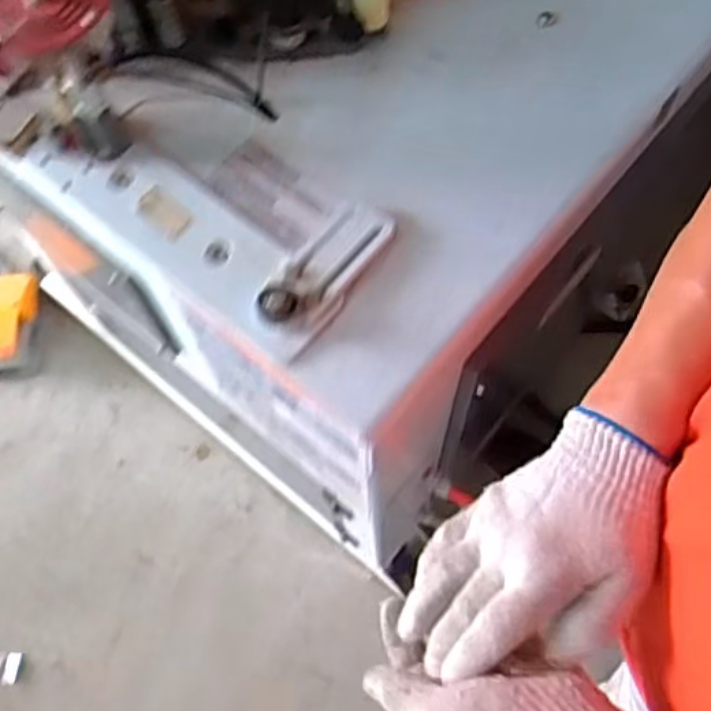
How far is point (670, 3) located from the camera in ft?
2.718

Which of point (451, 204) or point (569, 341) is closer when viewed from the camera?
point (451, 204)

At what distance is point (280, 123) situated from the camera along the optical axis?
769mm

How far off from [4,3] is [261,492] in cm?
102.9

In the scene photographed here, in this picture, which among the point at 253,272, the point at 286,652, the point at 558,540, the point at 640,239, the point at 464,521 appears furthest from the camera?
the point at 640,239

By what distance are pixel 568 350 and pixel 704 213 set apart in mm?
1155

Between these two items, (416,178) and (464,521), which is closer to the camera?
(464,521)

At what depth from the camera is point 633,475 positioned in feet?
1.442

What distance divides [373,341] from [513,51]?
35.1 cm

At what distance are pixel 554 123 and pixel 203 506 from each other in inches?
38.80

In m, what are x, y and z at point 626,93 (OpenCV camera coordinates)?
(0.279, -0.269, 0.807)

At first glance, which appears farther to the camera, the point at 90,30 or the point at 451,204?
the point at 451,204

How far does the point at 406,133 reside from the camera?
0.774 meters

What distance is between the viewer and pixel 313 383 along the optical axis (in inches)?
27.13

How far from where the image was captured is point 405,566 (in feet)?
4.490

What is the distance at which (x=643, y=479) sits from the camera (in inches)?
17.26

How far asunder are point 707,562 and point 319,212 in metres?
0.467

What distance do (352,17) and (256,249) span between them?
26.2 cm

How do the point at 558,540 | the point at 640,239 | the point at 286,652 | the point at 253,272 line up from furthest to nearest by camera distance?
the point at 640,239 > the point at 286,652 > the point at 253,272 > the point at 558,540

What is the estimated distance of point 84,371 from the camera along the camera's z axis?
1.596 meters

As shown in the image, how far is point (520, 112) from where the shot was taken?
0.797m

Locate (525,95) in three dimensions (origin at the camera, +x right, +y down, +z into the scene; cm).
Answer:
(17.4, -26.6, 80.2)

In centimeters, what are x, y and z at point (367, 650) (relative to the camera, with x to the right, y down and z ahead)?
(2.1, 51.2, 137.3)
